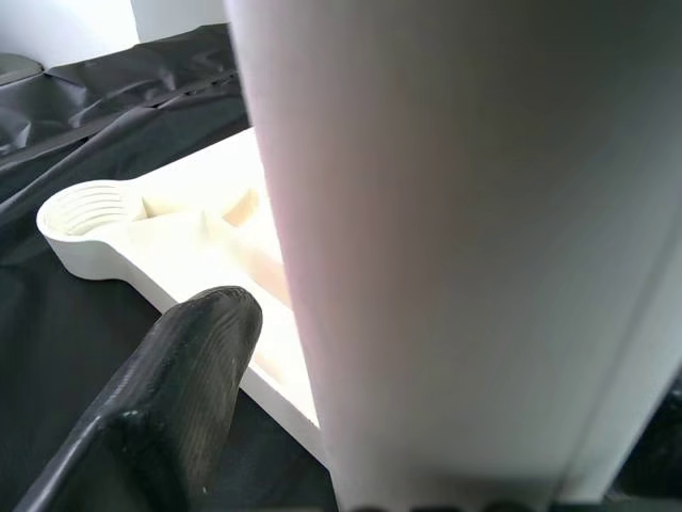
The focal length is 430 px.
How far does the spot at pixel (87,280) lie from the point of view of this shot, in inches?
9.2 in.

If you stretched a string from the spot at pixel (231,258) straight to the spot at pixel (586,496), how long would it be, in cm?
21.0 cm.

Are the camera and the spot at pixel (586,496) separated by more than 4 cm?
Yes.

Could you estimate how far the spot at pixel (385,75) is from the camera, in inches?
1.5 in.

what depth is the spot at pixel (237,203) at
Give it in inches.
10.8 in.

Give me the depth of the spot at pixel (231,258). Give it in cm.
24.8 cm.

